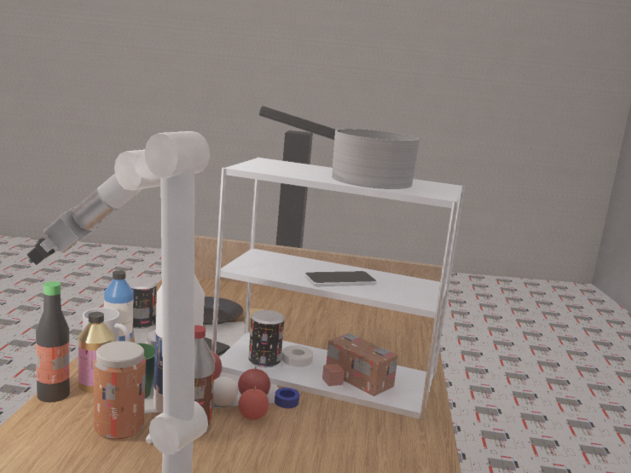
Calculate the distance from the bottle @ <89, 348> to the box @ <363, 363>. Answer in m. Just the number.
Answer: 0.56
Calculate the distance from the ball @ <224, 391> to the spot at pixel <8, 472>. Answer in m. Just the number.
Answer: 0.39
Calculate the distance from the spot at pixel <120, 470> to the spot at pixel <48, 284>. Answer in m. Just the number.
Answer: 0.37
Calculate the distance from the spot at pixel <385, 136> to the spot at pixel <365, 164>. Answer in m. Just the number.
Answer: 0.17
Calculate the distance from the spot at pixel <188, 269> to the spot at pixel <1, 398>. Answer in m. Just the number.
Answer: 2.02
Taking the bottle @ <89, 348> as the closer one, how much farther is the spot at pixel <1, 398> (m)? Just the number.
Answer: 1.20
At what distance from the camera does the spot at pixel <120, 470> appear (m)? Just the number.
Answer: 1.05
